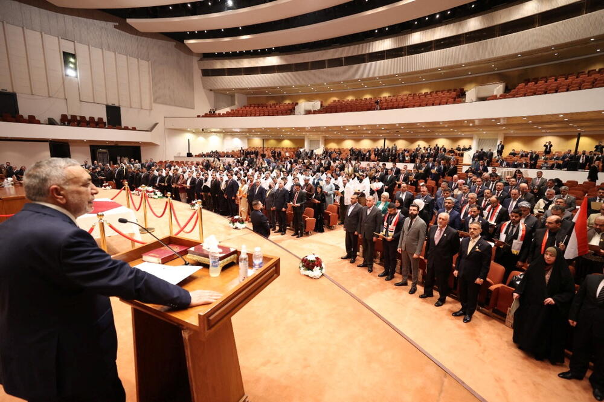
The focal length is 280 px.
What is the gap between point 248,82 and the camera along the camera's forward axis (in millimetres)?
25172

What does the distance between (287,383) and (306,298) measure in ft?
4.51

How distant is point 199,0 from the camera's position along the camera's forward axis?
60.0 feet

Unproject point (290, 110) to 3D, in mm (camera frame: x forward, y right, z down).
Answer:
(22438, -946, -7300)

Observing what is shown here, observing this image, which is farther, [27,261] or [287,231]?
[287,231]

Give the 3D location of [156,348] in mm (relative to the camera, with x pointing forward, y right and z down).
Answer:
(1841, -957, 973)

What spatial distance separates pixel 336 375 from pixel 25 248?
7.75 ft

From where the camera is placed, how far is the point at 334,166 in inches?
586

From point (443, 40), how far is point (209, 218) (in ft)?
61.2

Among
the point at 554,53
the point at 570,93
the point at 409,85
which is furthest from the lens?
the point at 409,85

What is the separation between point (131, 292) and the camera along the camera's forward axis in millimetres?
1134

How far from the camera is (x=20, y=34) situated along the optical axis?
1612cm

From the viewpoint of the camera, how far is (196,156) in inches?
940

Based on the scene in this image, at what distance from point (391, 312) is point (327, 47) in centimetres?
2289

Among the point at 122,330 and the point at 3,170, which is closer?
the point at 122,330

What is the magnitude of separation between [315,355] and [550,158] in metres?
16.9

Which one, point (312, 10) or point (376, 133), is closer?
point (312, 10)

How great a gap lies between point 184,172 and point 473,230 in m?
11.5

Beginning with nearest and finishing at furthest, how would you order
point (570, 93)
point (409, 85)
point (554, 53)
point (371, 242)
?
point (371, 242)
point (570, 93)
point (554, 53)
point (409, 85)

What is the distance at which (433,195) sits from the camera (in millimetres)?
10383

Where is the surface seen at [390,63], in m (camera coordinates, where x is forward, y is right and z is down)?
(19.27, 6.10, -9.48)

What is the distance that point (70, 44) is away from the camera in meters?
18.0

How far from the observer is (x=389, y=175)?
36.3 feet
